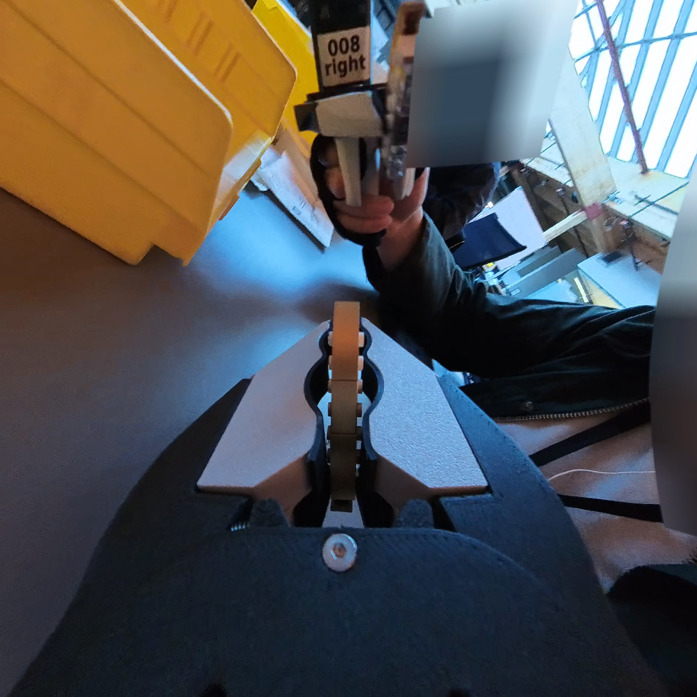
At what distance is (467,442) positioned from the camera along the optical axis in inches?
2.90

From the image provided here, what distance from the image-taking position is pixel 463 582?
0.047 m

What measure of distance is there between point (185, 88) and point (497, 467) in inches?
5.79

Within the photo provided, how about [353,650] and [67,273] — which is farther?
[67,273]

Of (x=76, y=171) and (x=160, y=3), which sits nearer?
(x=76, y=171)

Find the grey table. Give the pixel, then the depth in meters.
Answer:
[113, 377], 0.128 meters

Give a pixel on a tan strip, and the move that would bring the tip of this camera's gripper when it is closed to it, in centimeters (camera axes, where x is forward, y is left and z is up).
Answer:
(343, 415), offset (-5.6, 0.1, -3.6)

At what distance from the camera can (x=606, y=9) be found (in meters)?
4.033

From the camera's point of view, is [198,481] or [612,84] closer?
[198,481]

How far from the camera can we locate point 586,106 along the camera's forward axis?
4639 mm

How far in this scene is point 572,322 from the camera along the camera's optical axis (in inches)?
14.93

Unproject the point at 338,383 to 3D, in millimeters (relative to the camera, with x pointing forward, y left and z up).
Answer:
(98, 3, -12)

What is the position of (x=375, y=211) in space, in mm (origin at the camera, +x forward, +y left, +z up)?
(232, -21, 108)

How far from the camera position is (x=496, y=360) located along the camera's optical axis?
0.403m

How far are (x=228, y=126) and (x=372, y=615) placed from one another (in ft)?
0.462

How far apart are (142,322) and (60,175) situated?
67mm

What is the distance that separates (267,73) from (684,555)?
0.507 m

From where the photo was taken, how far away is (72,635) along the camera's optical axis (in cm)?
4.5

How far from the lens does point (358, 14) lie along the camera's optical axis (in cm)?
20.6
